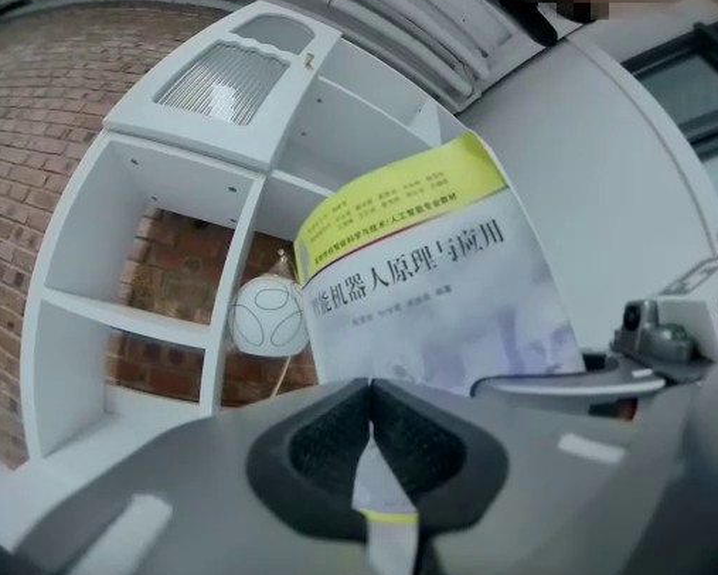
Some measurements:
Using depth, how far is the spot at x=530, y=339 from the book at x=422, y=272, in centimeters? Approx. 7 centimeters.
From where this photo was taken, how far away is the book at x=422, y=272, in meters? Approx. 0.12 meters.
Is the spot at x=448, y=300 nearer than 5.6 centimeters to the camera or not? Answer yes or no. No.
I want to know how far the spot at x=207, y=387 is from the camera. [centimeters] Approx. 22 centimeters.
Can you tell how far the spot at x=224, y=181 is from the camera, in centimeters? Approx. 29 centimeters.
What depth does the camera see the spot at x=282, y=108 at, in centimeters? Approx. 29 centimeters.
